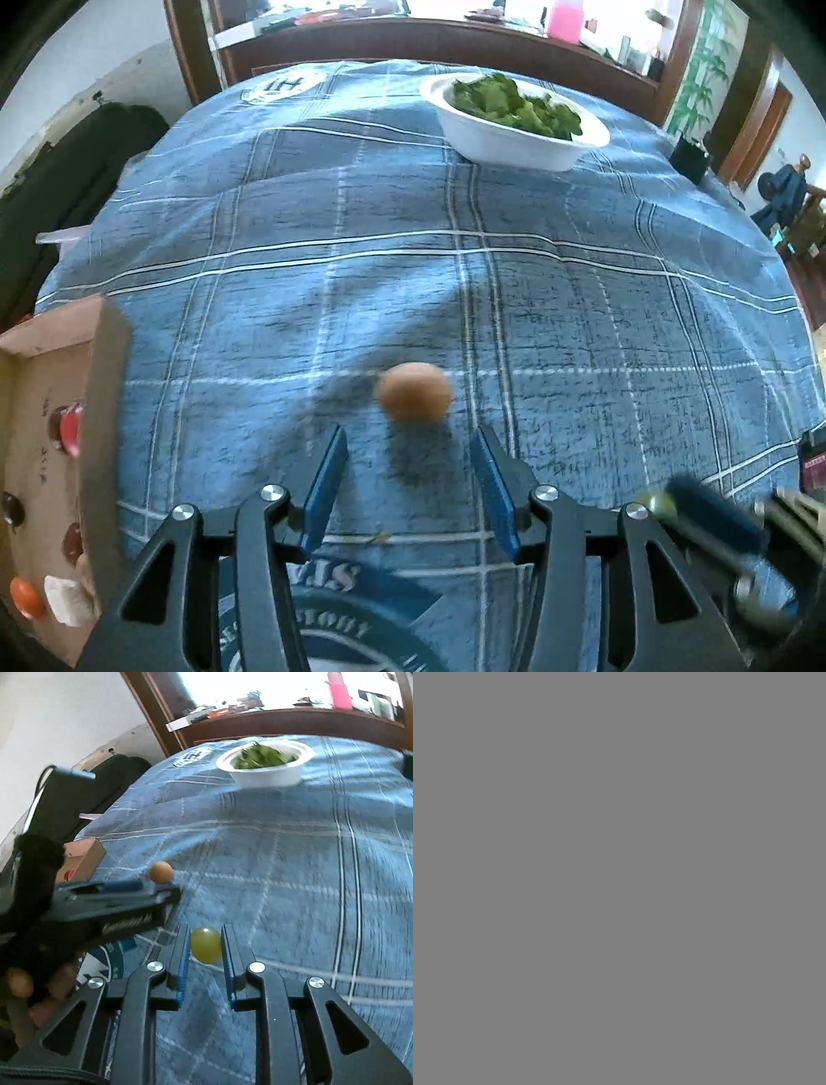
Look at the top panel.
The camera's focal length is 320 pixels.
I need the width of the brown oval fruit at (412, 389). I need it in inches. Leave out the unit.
1.2

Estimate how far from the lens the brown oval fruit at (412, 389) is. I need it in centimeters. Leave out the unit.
11.5

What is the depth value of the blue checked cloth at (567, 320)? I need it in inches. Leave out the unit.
6.0

